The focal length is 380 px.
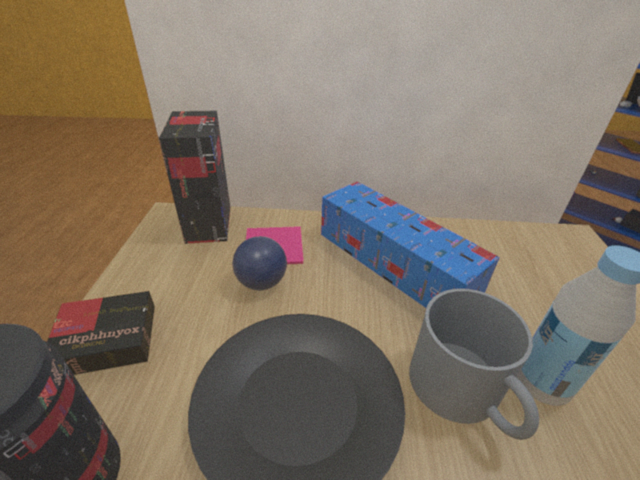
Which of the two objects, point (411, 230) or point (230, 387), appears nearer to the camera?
point (230, 387)

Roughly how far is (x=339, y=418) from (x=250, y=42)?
510 mm

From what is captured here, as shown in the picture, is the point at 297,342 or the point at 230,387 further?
the point at 297,342

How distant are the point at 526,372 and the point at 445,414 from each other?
0.309ft

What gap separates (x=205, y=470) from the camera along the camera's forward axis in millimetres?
295

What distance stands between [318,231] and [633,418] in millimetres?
412

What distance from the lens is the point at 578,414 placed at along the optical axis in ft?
1.167

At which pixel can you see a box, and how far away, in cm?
(403, 244), 44.5 cm

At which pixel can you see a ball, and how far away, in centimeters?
(259, 263), 43.0 centimeters

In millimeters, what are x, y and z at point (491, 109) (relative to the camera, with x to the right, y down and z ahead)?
(268, -204, 589)

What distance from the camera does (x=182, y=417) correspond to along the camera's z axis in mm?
344

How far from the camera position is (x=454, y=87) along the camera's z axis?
1.877 ft

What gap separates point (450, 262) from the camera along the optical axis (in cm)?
42.1

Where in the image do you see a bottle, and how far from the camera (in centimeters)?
(582,327), 30.3 centimeters

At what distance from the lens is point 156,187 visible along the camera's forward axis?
2168 mm

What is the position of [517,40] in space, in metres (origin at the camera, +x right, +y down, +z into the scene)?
(0.277, -0.280, 0.529)

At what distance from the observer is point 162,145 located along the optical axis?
44.9 centimetres

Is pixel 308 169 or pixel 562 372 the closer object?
pixel 562 372

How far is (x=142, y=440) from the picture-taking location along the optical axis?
32.7 centimetres

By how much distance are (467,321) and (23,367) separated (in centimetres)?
36.2
